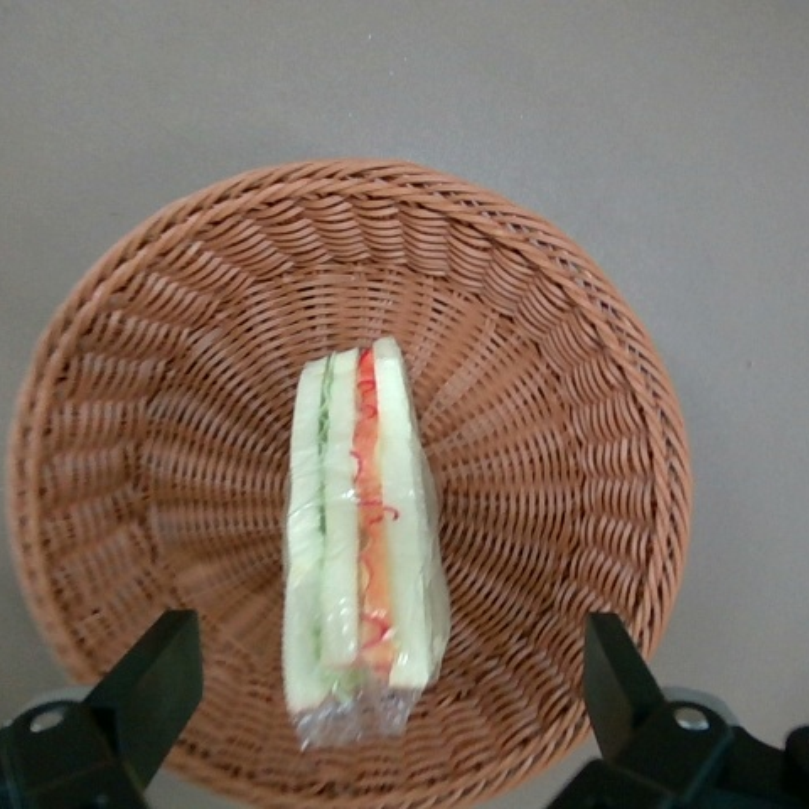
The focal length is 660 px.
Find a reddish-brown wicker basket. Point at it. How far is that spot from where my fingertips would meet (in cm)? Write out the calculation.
Where the fingertips would meet: at (397, 622), depth ~ 16.3 cm
Reddish-brown wicker basket: at (147, 462), depth ~ 32.0 cm
Ahead = object depth - fingertip depth = 32.0 - 16.3 = 15.7 cm
Right of the fingertips ~ -13.4 cm
Down from the fingertips ~ -2.8 cm
Total distance = sqrt(ahead**2 + right**2 + down**2) = sqrt(15.7**2 + (-13.4)**2 + (-2.8)**2) = 20.8 cm
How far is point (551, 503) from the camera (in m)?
0.320
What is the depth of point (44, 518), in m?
0.286
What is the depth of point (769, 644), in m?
0.345
